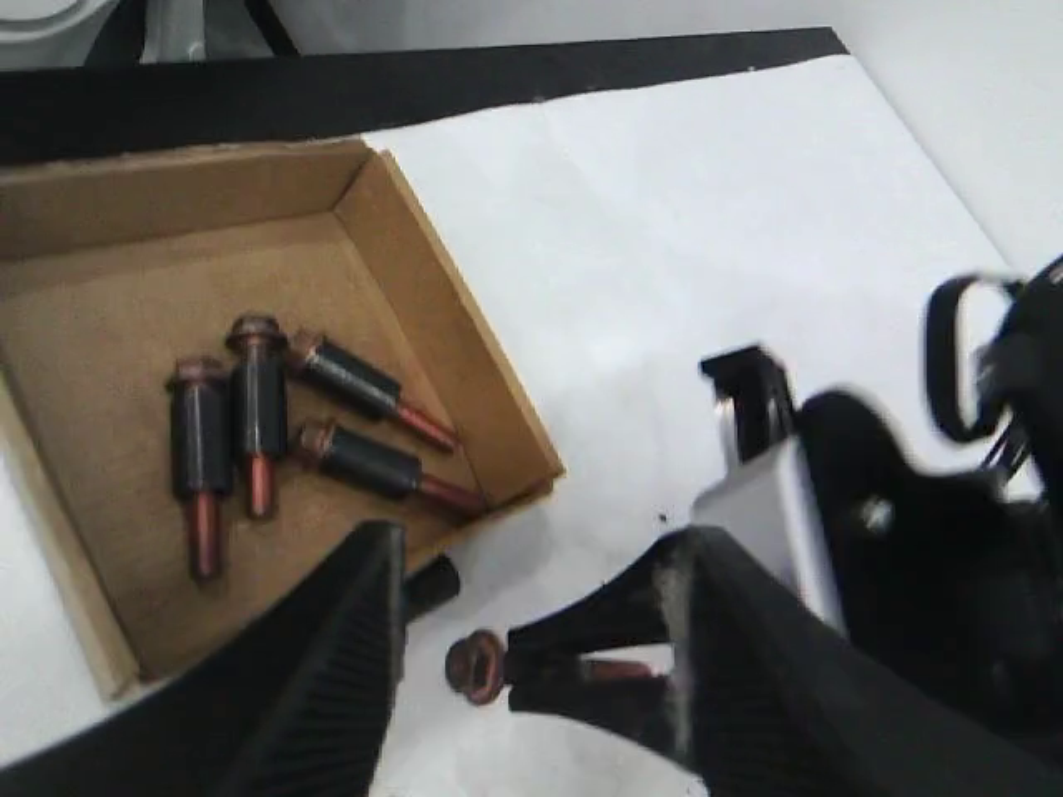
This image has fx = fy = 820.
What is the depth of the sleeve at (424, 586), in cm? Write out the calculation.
Actual span: about 1.4 cm
Edges: (415, 571), (438, 606)
Apparent span = sqrt((438 - 415)^2 + (606 - 571)^2) = 42 px
Distance from the camera = focal length * actual span / apparent span = 820 * 1.4 / 42 = 27.3 cm
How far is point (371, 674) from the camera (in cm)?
10.4
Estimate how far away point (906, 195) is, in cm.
62.8
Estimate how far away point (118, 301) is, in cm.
28.4
